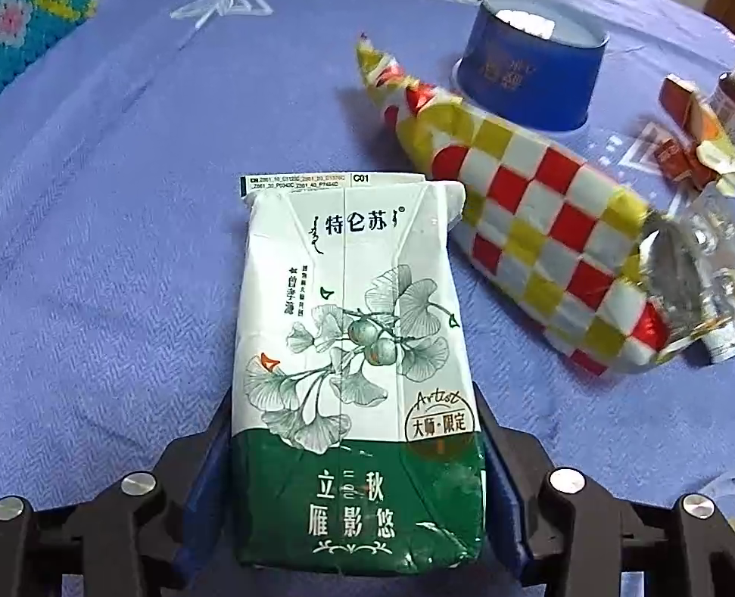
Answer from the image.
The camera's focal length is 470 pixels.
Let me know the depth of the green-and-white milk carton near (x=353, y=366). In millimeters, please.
103 mm.

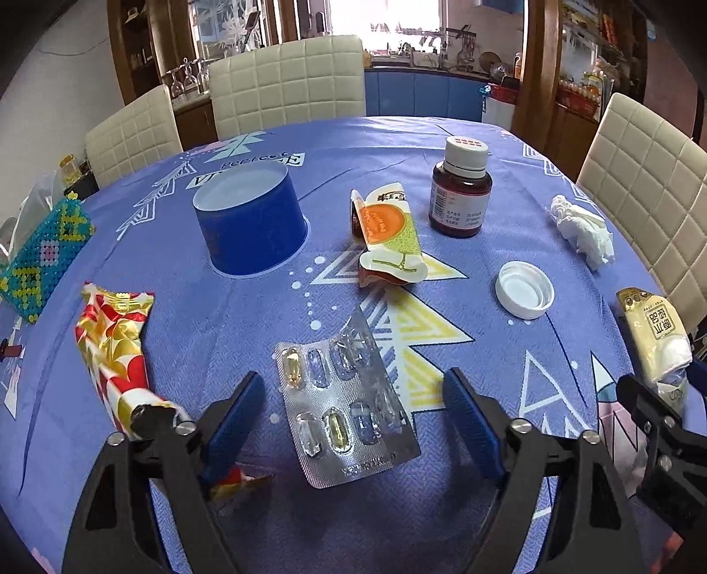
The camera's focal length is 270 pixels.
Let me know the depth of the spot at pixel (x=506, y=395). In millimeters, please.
115 mm.

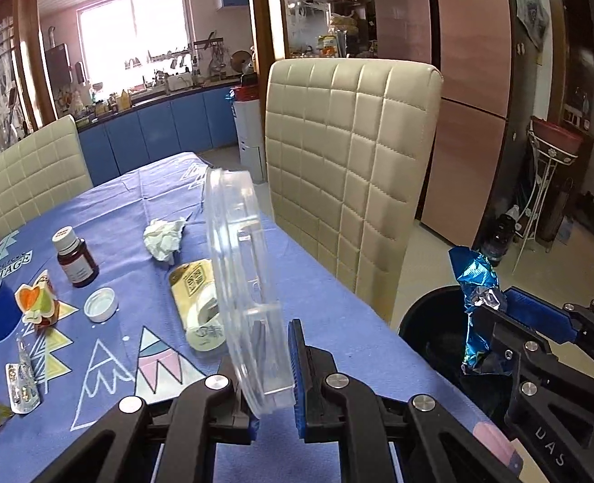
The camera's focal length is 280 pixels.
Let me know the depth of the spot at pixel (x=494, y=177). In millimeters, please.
1087 mm.

